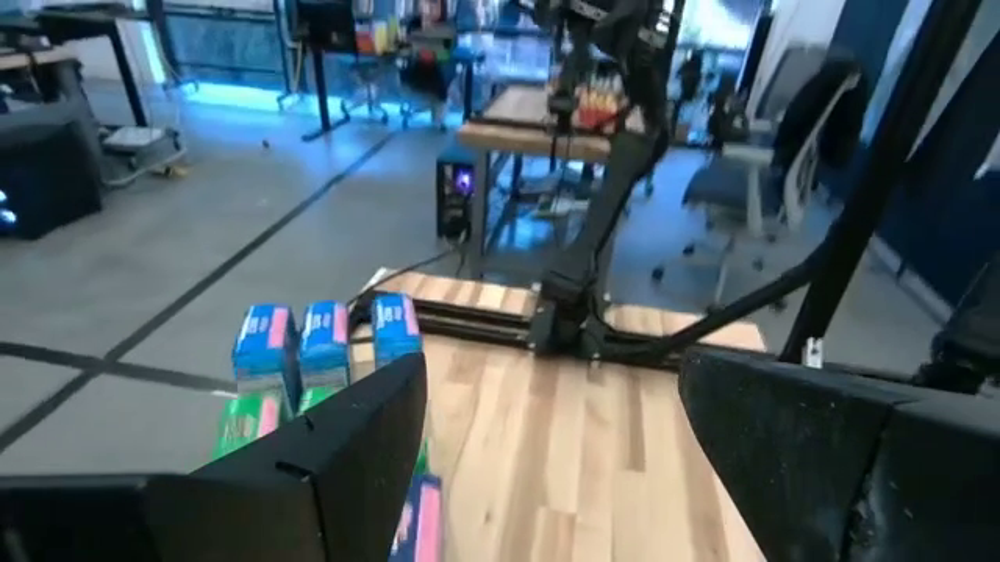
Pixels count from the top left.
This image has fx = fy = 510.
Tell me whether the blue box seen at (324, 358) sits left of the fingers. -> Yes
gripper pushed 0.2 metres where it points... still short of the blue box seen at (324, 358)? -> Yes
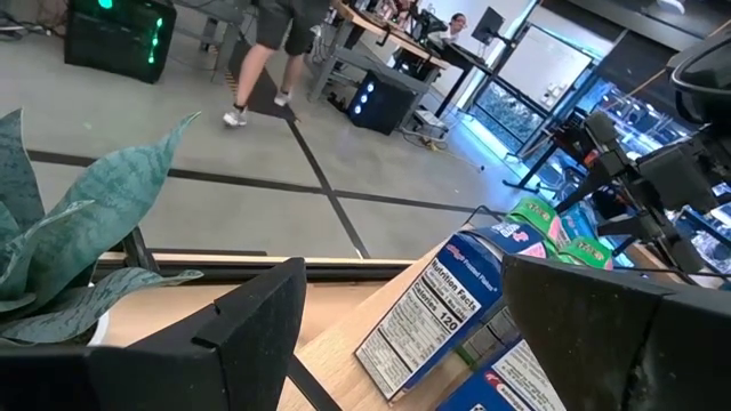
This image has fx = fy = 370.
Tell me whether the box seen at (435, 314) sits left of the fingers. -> No
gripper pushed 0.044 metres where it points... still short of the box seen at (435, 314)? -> Yes
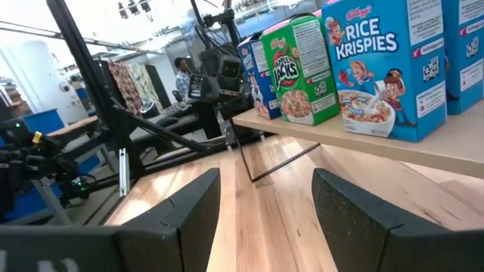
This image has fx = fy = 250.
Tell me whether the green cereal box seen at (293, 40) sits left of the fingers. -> No
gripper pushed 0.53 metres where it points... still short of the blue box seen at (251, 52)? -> No
